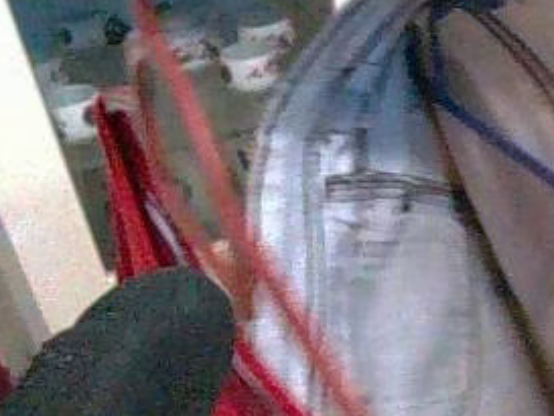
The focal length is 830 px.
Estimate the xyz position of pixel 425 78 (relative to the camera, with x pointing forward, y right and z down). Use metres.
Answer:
(0.302, 0.054, -0.048)

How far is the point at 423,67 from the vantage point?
0.985ft

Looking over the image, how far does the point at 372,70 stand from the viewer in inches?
11.44

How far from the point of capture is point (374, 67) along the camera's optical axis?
0.291 m

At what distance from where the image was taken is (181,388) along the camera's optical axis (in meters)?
0.086

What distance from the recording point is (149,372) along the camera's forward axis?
0.080m

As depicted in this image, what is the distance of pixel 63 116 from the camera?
782 millimetres

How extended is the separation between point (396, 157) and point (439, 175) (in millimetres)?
18

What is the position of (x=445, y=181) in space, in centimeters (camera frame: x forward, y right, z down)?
(30.4, 6.3, -1.0)

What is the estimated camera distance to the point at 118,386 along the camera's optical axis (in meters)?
0.075

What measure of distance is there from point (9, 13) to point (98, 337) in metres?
0.657

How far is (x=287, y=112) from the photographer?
0.283 metres

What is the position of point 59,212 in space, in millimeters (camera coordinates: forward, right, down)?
(798, -194, 5)

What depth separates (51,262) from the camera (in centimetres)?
81.5
